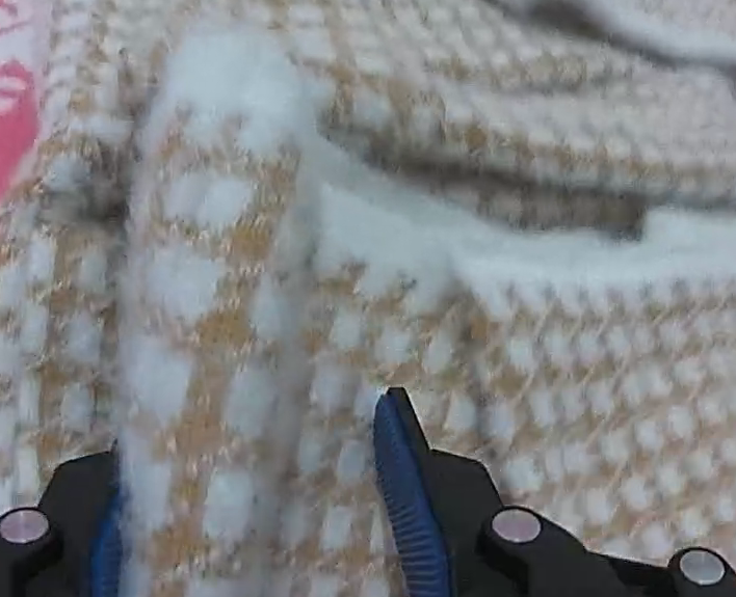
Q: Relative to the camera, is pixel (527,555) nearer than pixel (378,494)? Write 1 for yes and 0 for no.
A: 1
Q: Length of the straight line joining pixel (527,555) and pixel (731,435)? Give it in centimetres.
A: The real-world distance between pixel (527,555) and pixel (731,435) is approximately 11.6 centimetres.
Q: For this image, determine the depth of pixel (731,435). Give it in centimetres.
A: Pixel (731,435) lies at roughly 15.8 centimetres from the camera.
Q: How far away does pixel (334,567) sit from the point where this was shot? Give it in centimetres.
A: Pixel (334,567) is at a depth of 11.1 centimetres.
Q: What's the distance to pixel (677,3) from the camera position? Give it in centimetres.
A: Along the camera's viewing axis, pixel (677,3) is 25.1 centimetres out.
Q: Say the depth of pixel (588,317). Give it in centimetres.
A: Along the camera's viewing axis, pixel (588,317) is 15.9 centimetres out.
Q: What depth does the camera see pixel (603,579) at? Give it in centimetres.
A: The camera is separated from pixel (603,579) by 7.6 centimetres.
